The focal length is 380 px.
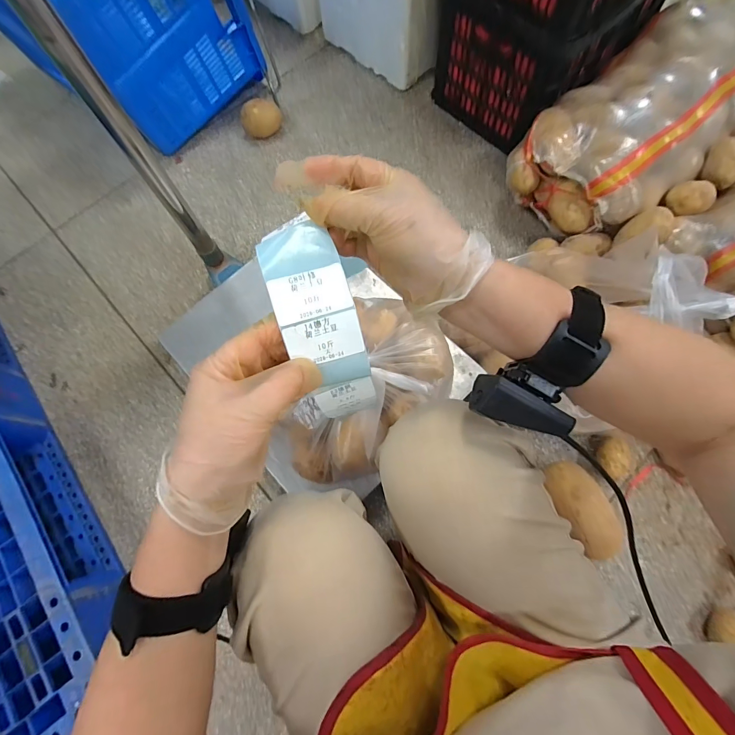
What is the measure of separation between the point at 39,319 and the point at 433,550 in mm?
1018

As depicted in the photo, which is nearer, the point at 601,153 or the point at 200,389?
the point at 200,389

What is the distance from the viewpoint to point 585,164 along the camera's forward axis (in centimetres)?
73.2

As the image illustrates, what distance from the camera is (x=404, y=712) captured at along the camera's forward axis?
0.28 m

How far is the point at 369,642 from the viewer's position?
0.28m

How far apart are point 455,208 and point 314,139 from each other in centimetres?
42.2

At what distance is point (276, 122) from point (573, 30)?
681 mm

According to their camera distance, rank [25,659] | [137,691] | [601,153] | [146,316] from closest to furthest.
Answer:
1. [137,691]
2. [25,659]
3. [601,153]
4. [146,316]

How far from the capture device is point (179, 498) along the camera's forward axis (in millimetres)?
215

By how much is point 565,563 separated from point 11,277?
4.133 ft

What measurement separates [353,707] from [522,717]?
4.78 inches

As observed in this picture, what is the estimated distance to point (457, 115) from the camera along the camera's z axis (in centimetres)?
103.2

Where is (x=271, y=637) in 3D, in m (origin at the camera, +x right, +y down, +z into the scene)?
(-0.066, 0.186, 0.263)

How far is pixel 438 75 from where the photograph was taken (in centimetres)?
100.0

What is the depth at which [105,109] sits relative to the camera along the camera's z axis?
510 mm

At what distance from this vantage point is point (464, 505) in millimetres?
289

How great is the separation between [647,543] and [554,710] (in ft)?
2.15

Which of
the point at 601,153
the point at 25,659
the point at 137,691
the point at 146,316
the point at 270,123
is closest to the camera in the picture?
the point at 137,691

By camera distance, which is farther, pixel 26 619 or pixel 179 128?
pixel 179 128

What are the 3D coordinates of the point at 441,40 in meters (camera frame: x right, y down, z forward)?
(0.180, -0.801, 0.935)

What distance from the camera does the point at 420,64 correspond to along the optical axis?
102.1cm

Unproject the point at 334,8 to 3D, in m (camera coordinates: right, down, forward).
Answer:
(-0.090, -0.976, 1.036)
